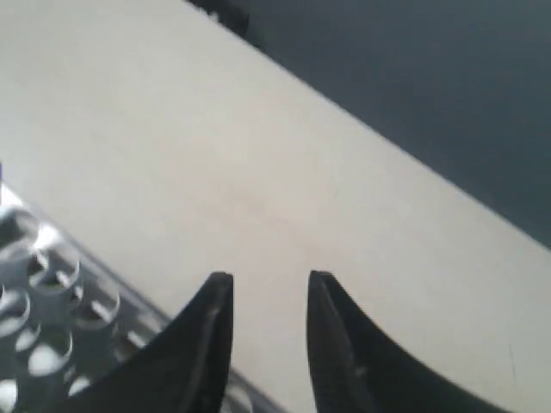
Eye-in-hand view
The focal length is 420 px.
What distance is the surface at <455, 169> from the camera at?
Looks like 70.2 centimeters.

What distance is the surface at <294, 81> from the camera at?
Looks like 46.5 centimeters.

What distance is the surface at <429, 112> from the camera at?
Looks like 68.1 centimeters.

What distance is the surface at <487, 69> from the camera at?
Looks like 58.7 centimeters.

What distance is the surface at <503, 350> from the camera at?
Looks like 33.7 centimeters.

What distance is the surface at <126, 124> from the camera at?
Looks like 37.1 centimeters.

